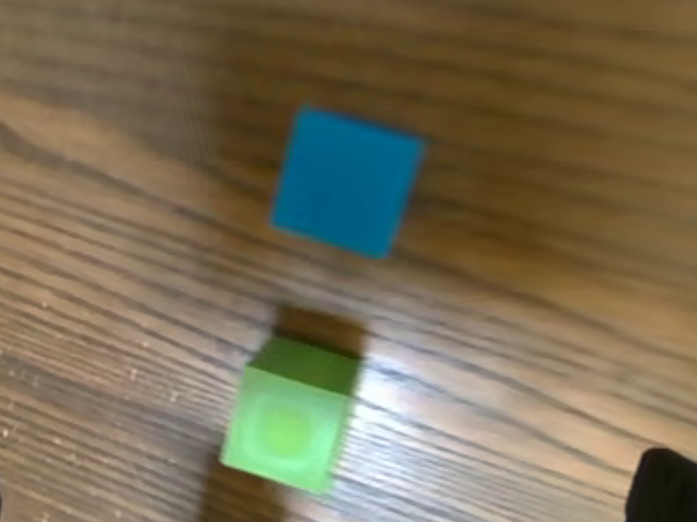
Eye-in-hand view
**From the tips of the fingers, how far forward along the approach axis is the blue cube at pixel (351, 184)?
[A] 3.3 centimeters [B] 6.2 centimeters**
B

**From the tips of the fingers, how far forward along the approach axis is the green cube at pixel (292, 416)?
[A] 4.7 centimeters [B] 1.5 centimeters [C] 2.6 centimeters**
A

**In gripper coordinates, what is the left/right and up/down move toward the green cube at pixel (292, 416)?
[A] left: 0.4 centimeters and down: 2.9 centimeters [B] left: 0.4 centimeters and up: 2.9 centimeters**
A

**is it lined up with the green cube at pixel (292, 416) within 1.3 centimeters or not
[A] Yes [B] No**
B

